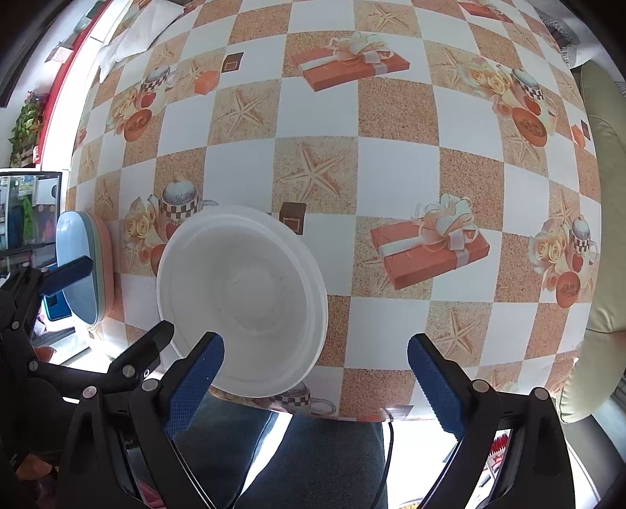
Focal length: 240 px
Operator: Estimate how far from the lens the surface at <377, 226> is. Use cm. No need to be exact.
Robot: Approx. 28 centimeters.
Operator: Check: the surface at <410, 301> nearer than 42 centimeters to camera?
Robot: Yes.
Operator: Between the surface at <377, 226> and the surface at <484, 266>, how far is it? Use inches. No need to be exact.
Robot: Approx. 6 inches.
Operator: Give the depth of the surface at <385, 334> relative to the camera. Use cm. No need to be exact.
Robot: Approx. 30 centimeters.
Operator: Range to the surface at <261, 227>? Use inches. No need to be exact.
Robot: Approx. 9 inches.
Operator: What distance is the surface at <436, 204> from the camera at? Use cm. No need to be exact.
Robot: Approx. 26 centimeters.
